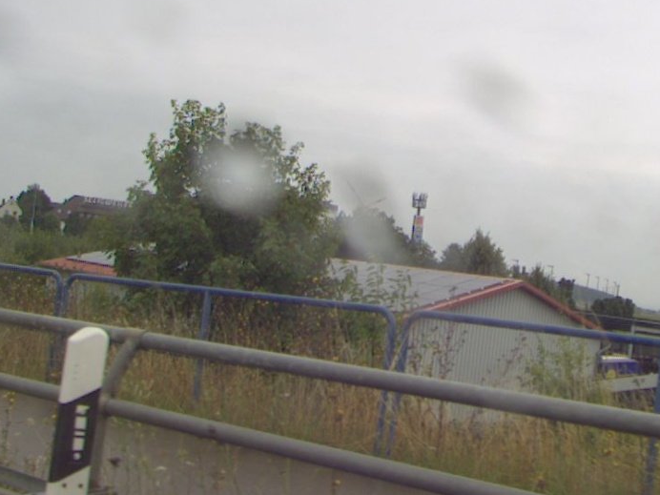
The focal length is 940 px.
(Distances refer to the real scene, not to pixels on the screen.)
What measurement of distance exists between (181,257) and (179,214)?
2.43 ft

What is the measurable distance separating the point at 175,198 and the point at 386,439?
463 inches

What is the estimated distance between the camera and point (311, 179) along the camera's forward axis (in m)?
19.0

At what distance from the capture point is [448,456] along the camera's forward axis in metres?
6.71

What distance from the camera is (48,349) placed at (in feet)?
33.1

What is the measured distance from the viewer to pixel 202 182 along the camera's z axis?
1706cm

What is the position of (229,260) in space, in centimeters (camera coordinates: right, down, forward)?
(-163, 22, 1566)

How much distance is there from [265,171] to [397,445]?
1102 cm

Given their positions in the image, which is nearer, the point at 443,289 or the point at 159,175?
the point at 159,175

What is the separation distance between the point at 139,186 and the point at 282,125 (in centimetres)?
289

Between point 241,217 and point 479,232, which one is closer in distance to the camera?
point 241,217

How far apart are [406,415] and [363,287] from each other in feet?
11.8

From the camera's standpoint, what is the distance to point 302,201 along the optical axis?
17506 millimetres

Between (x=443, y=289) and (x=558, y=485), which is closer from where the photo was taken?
(x=558, y=485)

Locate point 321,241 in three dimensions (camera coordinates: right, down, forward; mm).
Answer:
(-140, -91, 17899)

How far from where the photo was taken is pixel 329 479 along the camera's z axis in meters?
6.69

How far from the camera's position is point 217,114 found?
18537 mm

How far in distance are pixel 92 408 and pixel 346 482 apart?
12.6 feet

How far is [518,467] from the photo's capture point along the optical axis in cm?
623

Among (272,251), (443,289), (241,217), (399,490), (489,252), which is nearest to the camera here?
(399,490)

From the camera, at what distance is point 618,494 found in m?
5.72

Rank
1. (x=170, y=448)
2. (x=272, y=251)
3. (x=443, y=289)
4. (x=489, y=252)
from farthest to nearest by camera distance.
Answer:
(x=489, y=252) > (x=443, y=289) > (x=272, y=251) > (x=170, y=448)

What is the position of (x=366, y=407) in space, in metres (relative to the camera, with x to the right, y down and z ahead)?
(0.30, 1.24, 7.50)
